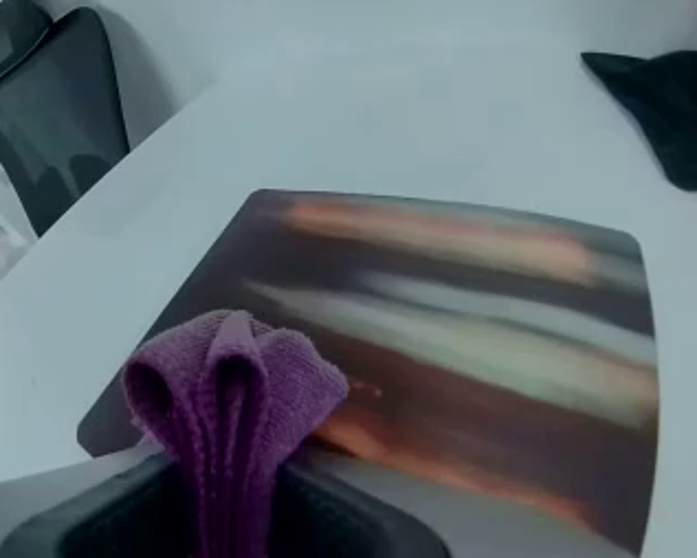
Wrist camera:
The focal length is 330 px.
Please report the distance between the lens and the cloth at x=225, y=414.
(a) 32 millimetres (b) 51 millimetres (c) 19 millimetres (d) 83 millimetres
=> d
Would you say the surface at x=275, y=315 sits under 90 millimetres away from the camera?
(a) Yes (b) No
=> b
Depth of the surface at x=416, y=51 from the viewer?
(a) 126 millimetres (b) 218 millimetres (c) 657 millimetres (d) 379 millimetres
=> d
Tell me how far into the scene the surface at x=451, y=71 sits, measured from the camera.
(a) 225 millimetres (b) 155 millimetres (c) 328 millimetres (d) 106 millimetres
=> c
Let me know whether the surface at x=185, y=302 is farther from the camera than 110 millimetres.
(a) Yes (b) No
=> a
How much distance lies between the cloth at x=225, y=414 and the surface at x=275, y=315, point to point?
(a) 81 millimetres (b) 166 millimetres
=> a
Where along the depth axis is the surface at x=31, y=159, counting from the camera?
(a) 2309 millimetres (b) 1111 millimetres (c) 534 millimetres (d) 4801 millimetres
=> c
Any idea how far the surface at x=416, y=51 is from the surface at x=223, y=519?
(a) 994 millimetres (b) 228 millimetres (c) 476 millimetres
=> c
